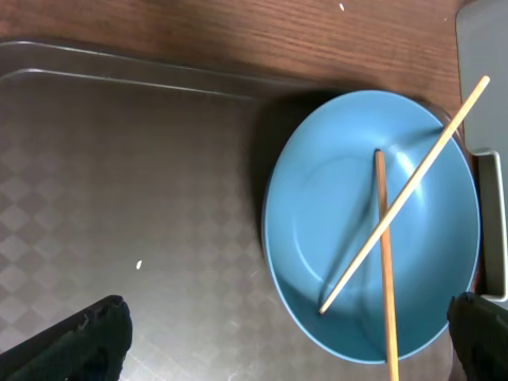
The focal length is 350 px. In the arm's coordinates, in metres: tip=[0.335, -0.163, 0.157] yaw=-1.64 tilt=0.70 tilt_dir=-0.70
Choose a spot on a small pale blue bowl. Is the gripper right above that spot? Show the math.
Small pale blue bowl: pixel (321, 207)
Where the gripper would land: (182, 257)
Offset right in the image ~ 0.110 m
Offset up in the image ~ 0.038 m
Image right, in the arm's axes = (cos(yaw), sin(yaw)) = (cos(-1.64), sin(-1.64)) = (-0.069, -0.998)
Image up, in the arm's axes = (-sin(yaw), cos(yaw)) = (0.998, -0.069)
Move = offset right * image right + offset up * image up = 0.110 * (-0.069, -0.998) + 0.038 * (0.998, -0.069) = (0.030, -0.112) m
Goal = tip + move = (0.335, -0.163) + (0.030, -0.112) = (0.365, -0.275) m
Length of the move = sqrt(0.030**2 + (-0.112)**2) = 0.116 m
Lined up (within 0.02 m)? 0.116 >= 0.02, so no
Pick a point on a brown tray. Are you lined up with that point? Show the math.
Brown tray: pixel (113, 148)
Where the gripper would land: (182, 257)
Offset right in the image ~ -0.048 m
Offset up in the image ~ 0.073 m
Image right, in the arm's axes = (cos(yaw), sin(yaw)) = (cos(-1.64), sin(-1.64)) = (-0.069, -0.998)
Image up, in the arm's axes = (-sin(yaw), cos(yaw)) = (0.998, -0.069)
Move = offset right * image right + offset up * image up = -0.048 * (-0.069, -0.998) + 0.073 * (0.998, -0.069) = (0.076, 0.043) m
Goal = tip + move = (0.335, -0.163) + (0.076, 0.043) = (0.411, -0.120) m
Length of the move = sqrt(0.076**2 + 0.043**2) = 0.087 m
Lined up (within 0.02 m)? 0.087 >= 0.02, so no
